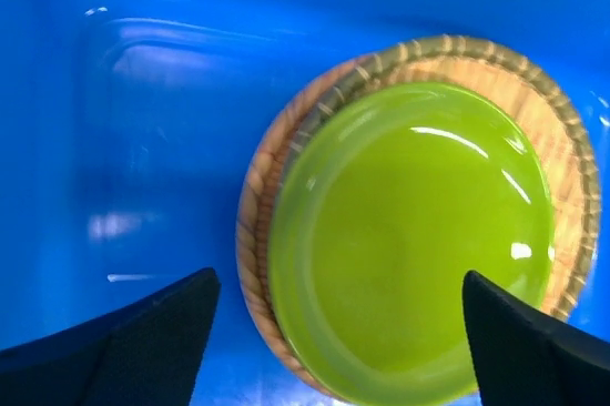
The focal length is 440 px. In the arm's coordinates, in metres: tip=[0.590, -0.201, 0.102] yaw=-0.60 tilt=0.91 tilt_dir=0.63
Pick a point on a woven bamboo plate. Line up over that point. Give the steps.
Woven bamboo plate: pixel (555, 134)
Going straight down, the gripper lands at: (309, 265)
Error right in the image ~ 0.128 m
Error up in the image ~ 0.061 m
Image right, in the arm's axes = (cos(yaw), sin(yaw)) = (cos(-0.60), sin(-0.60)) = (0.825, -0.565)
Image up, in the arm's axes = (-sin(yaw), cos(yaw)) = (0.565, 0.825)
Move = error right * image right + error up * image up = 0.128 * (0.825, -0.565) + 0.061 * (0.565, 0.825) = (0.140, -0.022) m
Goal = tip + move = (0.590, -0.201) + (0.140, -0.022) = (0.730, -0.223) m
Length of the move = sqrt(0.140**2 + (-0.022)**2) = 0.142 m
Lined up before the move (within 0.02 m)? 0.142 >= 0.02, so no
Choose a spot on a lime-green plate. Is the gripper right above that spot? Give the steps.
Lime-green plate: pixel (409, 242)
Going straight down, the gripper lands at: (309, 265)
Error right in the image ~ 0.047 m
Error up in the image ~ 0.008 m
Image right, in the arm's axes = (cos(yaw), sin(yaw)) = (cos(-0.60), sin(-0.60)) = (0.825, -0.565)
Image up, in the arm's axes = (-sin(yaw), cos(yaw)) = (0.565, 0.825)
Move = error right * image right + error up * image up = 0.047 * (0.825, -0.565) + 0.008 * (0.565, 0.825) = (0.043, -0.020) m
Goal = tip + move = (0.590, -0.201) + (0.043, -0.020) = (0.633, -0.221) m
Length of the move = sqrt(0.043**2 + (-0.020)**2) = 0.047 m
Lined up (within 0.02 m)? 0.047 >= 0.02, so no
